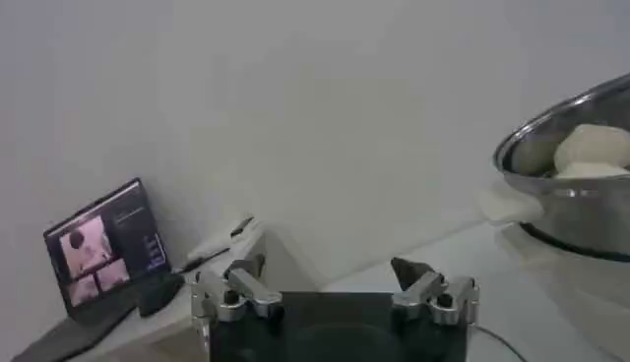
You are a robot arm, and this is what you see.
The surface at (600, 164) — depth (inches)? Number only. 12.1
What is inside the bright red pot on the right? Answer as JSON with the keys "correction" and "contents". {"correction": "the pot is silver metal, not red", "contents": "pale, rounded white items"}
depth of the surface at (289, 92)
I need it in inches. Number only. 28.1
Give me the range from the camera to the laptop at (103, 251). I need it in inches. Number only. 33.7
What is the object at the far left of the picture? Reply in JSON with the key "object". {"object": "laptop"}
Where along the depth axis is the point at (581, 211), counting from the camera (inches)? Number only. 10.1
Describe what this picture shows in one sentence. A tilted view from a robot's gripper shows its metal fingers at the bottom, an open device with a lit screen on the left, and a shiny metal vessel holding pale rounded items on the right, all against a plain light wall.
